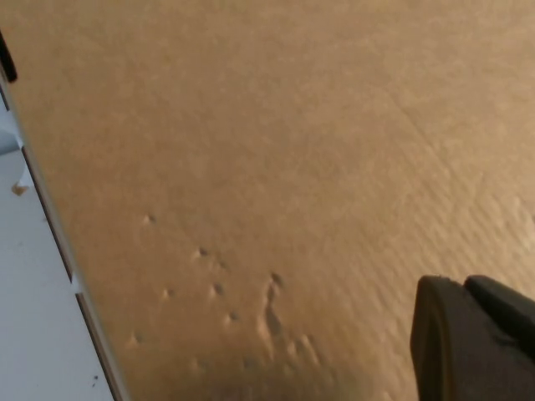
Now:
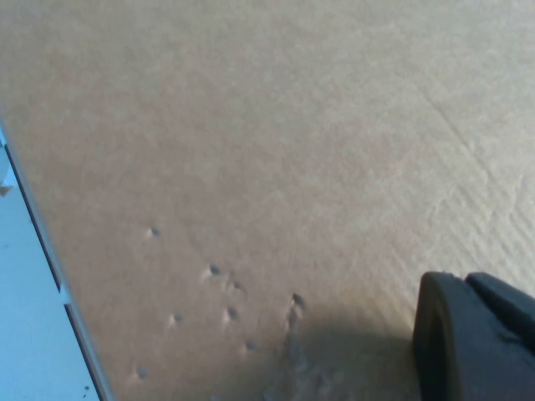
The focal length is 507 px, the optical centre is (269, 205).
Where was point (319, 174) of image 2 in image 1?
[298, 170]
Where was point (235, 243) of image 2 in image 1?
[221, 229]
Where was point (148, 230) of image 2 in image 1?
[146, 217]
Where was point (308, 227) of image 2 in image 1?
[286, 216]
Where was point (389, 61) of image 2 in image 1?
[363, 71]
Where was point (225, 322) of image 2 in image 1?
[211, 296]
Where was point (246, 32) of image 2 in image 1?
[235, 47]
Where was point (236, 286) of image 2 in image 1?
[222, 266]
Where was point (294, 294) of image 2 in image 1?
[273, 273]
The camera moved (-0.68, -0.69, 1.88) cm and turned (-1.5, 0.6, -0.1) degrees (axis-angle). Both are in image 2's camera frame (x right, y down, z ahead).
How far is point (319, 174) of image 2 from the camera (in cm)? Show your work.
Same point in image 1: (298, 170)
Lens distortion: small
Corrected for the turn = (298, 170) rotated by (1.5, -0.6, 0.1) degrees = (293, 157)
Parallax in x = 293 - 319 = -26 px
Pixels from centre = 293 - 269 = 24 px
Depth = (focal length * move right - pixels from centre * move ahead) / parallax = (507 * (-0.68) - 24 * 1.88) / (-26) = (-344.76 - 45.12) / (-26) = -389.88 / (-26) = 15.0 cm
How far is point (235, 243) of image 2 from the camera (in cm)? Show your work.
Same point in image 1: (221, 229)
Lens distortion: small
Corrected for the turn = (221, 229) rotated by (1.5, -0.6, 0.1) degrees = (216, 216)
Parallax in y = 216 - 243 = -27 px
Pixels from centre = 216 - 205 = 11 px
Depth = (focal length * move down - pixels from centre * move ahead) / parallax = (507 * (-0.69) - 11 * 1.88) / (-27) = (-349.83 - 20.68) / (-27) = -370.51 / (-27) = 13.7 cm
